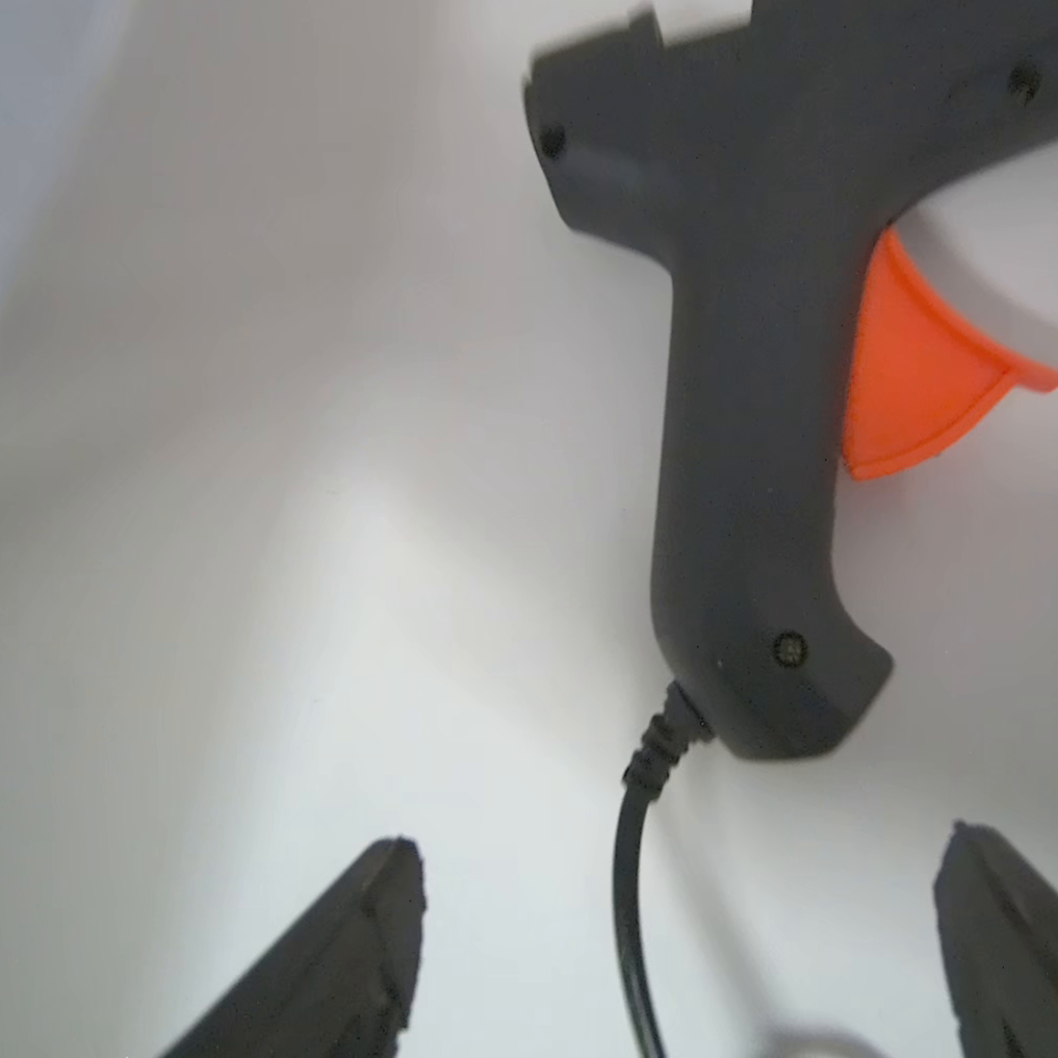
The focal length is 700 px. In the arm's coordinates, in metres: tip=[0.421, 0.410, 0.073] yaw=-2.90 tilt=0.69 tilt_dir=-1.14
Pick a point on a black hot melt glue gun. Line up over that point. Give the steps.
Black hot melt glue gun: at (754, 242)
Spot straight below the gripper: (659, 780)
Offset right in the picture ≈ 0.019 m
Offset up in the picture ≈ 0.088 m
Picture right, in the arm's axes = (cos(yaw), sin(yaw)) = (cos(-2.90), sin(-2.90)) = (-0.971, -0.239)
Picture up, in the arm's axes = (-sin(yaw), cos(yaw)) = (0.239, -0.971)
Move = offset right × picture right + offset up × picture up = 0.019 × (-0.971, -0.239) + 0.088 × (0.239, -0.971) = (0.003, -0.090) m
New position = tip + move = (0.421, 0.410) + (0.003, -0.090) = (0.424, 0.320) m
Distance to move = √(0.003² + (-0.090)²) = 0.090 m
Lined up before the move (within 0.02 m)? 0.090 ≥ 0.02, so no
